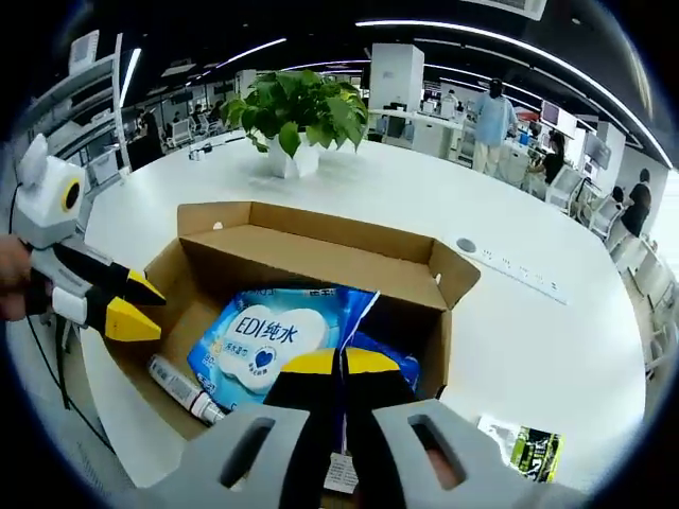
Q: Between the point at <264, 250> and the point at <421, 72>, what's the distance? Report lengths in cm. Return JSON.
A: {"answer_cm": 542.8}
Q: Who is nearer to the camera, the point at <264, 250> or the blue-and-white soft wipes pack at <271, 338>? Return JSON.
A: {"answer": "blue-and-white soft wipes pack at <271, 338>"}
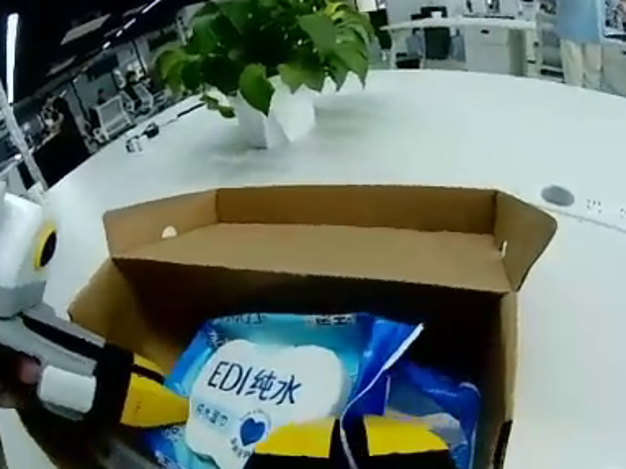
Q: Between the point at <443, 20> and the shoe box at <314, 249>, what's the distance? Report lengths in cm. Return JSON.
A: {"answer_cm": 354.6}
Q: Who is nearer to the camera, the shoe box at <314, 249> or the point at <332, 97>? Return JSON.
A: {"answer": "shoe box at <314, 249>"}
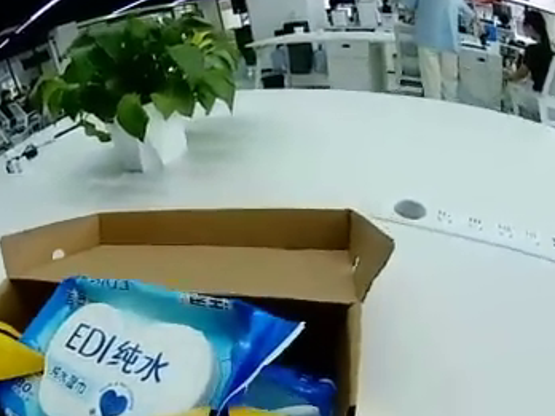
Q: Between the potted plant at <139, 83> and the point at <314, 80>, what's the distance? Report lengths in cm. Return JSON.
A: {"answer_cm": 384.2}
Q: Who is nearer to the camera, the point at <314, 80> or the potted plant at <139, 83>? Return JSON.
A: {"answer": "potted plant at <139, 83>"}
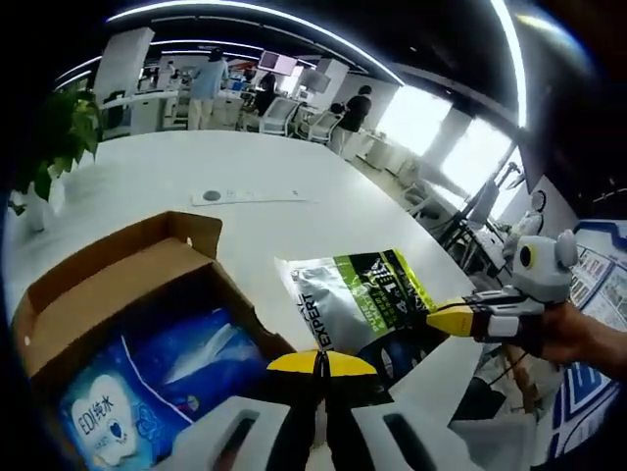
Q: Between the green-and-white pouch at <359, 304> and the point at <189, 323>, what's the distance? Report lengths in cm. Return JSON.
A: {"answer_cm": 15.2}
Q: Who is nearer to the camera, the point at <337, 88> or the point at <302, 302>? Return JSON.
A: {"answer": "point at <302, 302>"}
